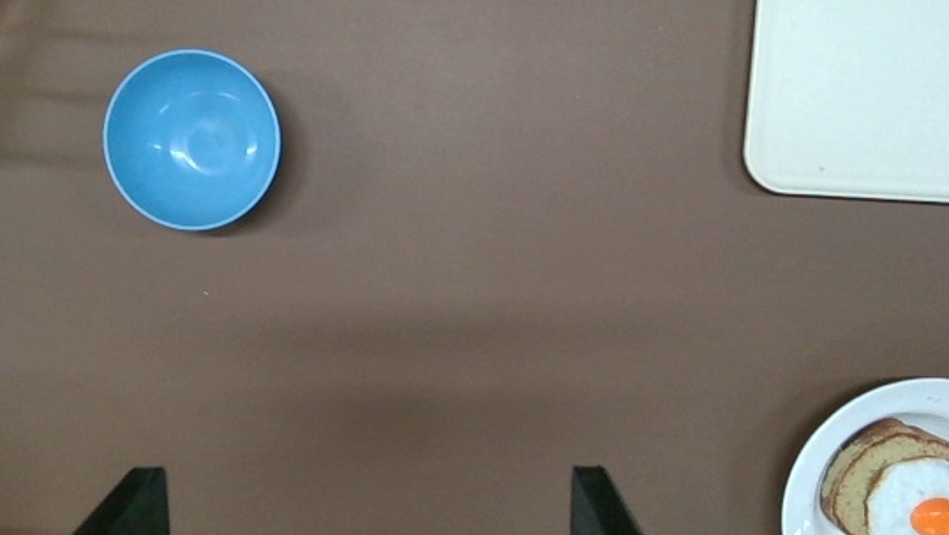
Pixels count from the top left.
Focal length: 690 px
From the glossy blue bowl near (x=191, y=126), how far is the white plate near (x=861, y=83) in millimeters? 534
I'm curious how wide the glossy blue bowl near (x=191, y=126) is. (in millimeters) 132
